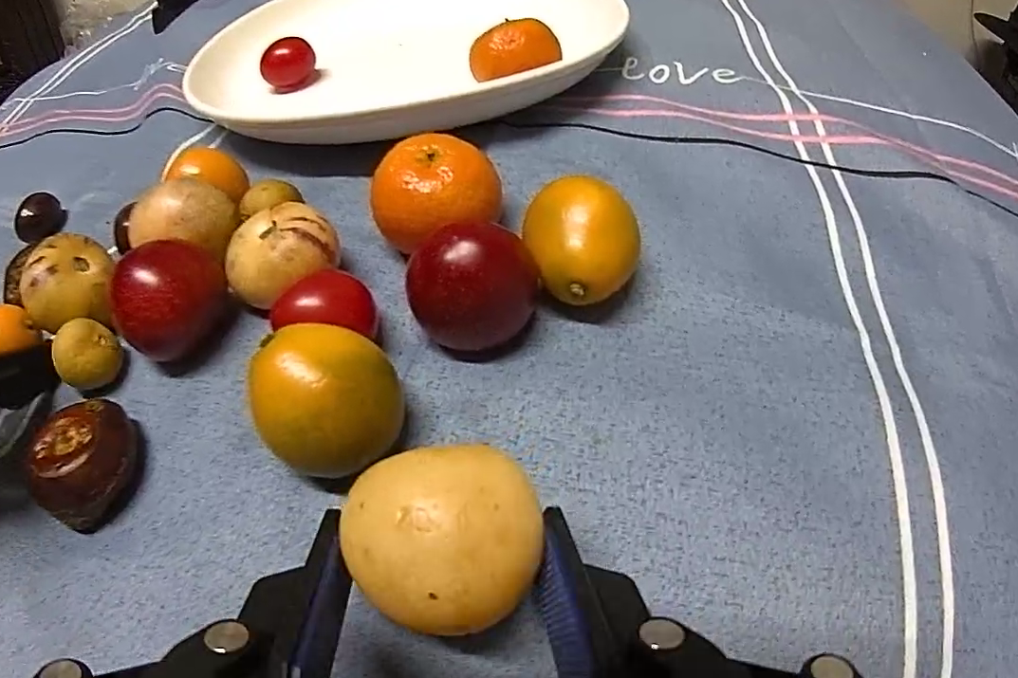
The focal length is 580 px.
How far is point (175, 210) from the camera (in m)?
0.187
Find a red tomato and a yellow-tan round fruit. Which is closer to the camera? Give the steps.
Red tomato: pixel (324, 296), depth ≈ 16.1 cm
Yellow-tan round fruit: pixel (441, 531), depth ≈ 9.3 cm
Compare the depths: 9.3 < 16.1
Closer to the camera: yellow-tan round fruit
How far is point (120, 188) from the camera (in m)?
0.273
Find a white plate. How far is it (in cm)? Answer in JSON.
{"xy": [394, 30], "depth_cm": 33.0}
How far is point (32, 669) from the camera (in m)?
0.121
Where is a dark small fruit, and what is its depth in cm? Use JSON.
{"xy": [83, 454], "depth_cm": 14.6}
